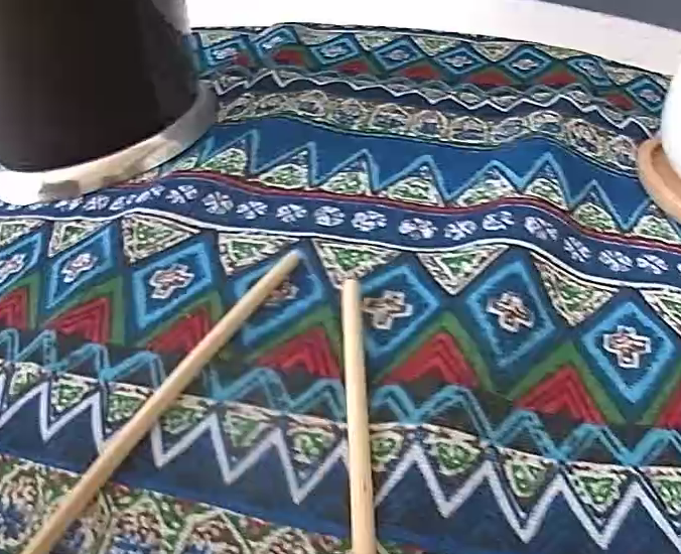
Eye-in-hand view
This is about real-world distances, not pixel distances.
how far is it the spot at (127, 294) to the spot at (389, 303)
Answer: roughly 84 mm
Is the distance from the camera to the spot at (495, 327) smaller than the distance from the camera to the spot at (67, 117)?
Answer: yes
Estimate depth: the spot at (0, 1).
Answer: Close to 197 mm.
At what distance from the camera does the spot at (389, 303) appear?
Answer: Somewhere near 184 mm.
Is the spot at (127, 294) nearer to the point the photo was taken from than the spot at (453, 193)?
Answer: yes
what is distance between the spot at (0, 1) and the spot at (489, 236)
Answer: They're about 203 mm apart.
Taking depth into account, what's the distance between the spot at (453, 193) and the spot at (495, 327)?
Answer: Just about 73 mm.
